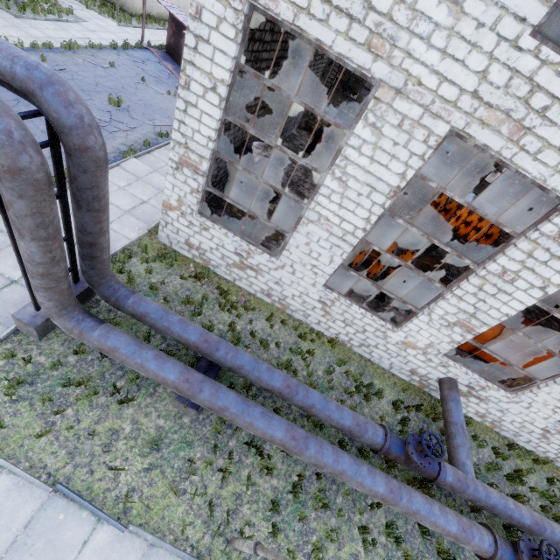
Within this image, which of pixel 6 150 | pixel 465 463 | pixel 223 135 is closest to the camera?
pixel 6 150

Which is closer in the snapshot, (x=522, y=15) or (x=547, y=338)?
(x=522, y=15)

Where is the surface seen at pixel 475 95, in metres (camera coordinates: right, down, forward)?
(3.51, -3.30, 5.02)

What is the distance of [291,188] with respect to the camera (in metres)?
15.8

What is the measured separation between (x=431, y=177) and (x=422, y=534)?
33.4 metres

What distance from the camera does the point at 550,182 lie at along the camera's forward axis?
545 centimetres

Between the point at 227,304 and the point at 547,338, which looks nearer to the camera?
the point at 227,304

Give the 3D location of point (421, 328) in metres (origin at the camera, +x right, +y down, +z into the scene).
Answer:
(4.36, 1.50, 8.63)

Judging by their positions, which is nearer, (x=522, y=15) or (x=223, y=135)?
(x=522, y=15)

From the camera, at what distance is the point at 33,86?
377cm

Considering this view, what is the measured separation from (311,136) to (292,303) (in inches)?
691

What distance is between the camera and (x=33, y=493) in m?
4.97

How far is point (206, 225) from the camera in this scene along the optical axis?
8734 mm

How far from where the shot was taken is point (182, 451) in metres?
6.23

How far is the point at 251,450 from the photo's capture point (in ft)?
22.3

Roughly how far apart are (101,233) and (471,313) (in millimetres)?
9279

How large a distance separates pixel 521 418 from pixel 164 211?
1394 centimetres

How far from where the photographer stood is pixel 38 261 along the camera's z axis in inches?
179

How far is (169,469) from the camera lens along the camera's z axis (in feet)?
19.5

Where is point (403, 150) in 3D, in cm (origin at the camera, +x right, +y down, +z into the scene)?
(260, -272, 587)

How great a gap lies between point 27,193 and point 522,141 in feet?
26.6

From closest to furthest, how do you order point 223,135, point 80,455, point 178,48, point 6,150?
point 6,150 < point 80,455 < point 223,135 < point 178,48

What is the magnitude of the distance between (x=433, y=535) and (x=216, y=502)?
5.82m
